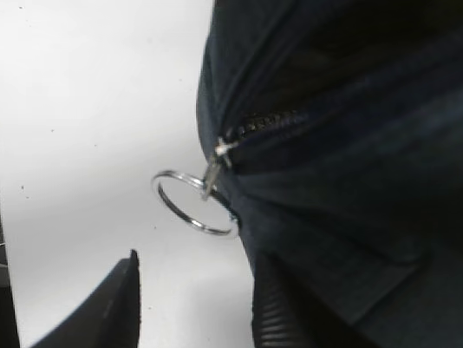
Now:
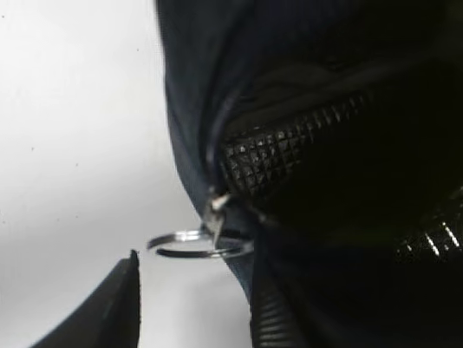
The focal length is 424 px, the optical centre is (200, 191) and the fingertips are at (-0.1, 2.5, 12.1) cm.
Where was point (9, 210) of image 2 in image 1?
[33, 188]
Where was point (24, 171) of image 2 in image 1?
[46, 151]
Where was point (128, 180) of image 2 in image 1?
[145, 159]
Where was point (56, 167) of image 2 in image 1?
[76, 147]
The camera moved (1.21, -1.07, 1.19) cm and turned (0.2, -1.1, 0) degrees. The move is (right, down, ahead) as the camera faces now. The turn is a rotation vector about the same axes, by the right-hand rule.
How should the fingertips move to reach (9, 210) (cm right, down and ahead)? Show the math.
In image 1: (33, 188)
Lens distortion: small
With the camera's turn undone = (33, 188) rotated by (-0.2, 1.1, 0) degrees = (42, 189)
Shift in x = 42 − 9 = 33 px
Pixels from centre = 42 − 200 = -158 px
Depth = (focal length × move right − pixels from centre × move ahead) ÷ shift = (424 × 1.21 − (-158) × 1.19) ÷ 33 = (513.04 − (-188.02)) ÷ 33 = 701.06 ÷ 33 = 21.2 cm
Right of the camera = (x − centre x) × depth ÷ focal length = (9 − 200) × 21.2 ÷ 424 = -9.5 cm
Down from the camera = (y − centre y) × depth ÷ focal length = (210 − 191) × 21.2 ÷ 424 = 1.0 cm
Offset = (right, down, depth) − fingertips = (-9.5, 1.0, 21.2) − (-0.1, 2.5, 12.1) = (-9.4, -1.5, 9.1) cm
If I closed now, would that point be between the fingertips? no
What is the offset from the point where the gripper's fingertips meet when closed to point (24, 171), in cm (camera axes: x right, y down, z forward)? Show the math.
In image 1: (46, 151)
Lens distortion: small
With the camera's turn undone = (46, 151) rotated by (-0.2, 1.1, 0) degrees = (55, 153)
Shift in x = 55 − 24 = 31 px
Pixels from centre = 55 − 200 = -145 px
Depth = (focal length × move right − pixels from centre × move ahead) ÷ shift = (424 × 1.21 − (-145) × 1.19) ÷ 31 = (513.04 − (-172.55)) ÷ 31 = 685.59 ÷ 31 = 22.1 cm
Right of the camera = (x − centre x) × depth ÷ focal length = (24 − 200) × 22.1 ÷ 424 = -9.2 cm
Down from the camera = (y − centre y) × depth ÷ focal length = (171 − 191) × 22.1 ÷ 424 = -1.0 cm
Offset = (right, down, depth) − fingertips = (-9.2, -1.0, 22.1) − (-0.1, 2.5, 12.1) = (-9.1, -3.5, 10.0) cm
If I closed now, would that point be between the fingertips? no
